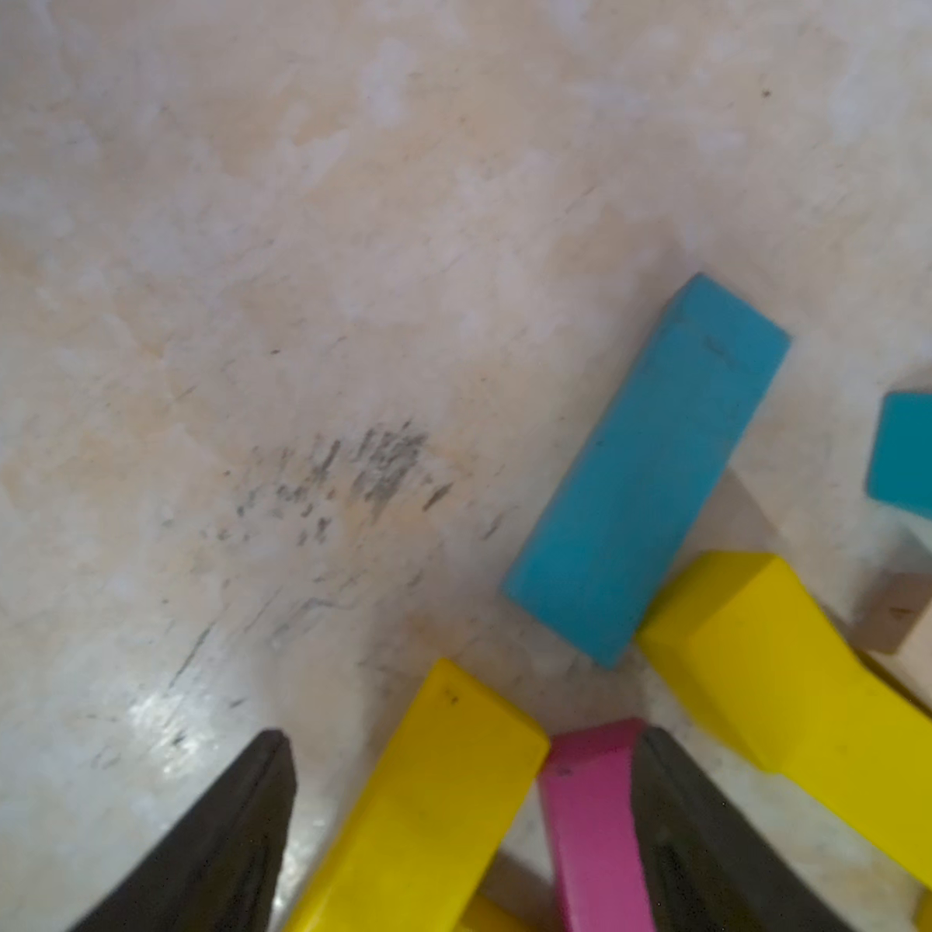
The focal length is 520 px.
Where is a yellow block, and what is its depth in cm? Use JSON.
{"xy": [413, 806], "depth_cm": 11.1}
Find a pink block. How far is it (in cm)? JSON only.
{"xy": [588, 806], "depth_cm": 11.4}
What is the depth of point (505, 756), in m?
0.114
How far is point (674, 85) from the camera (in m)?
0.153
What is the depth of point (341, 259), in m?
0.138
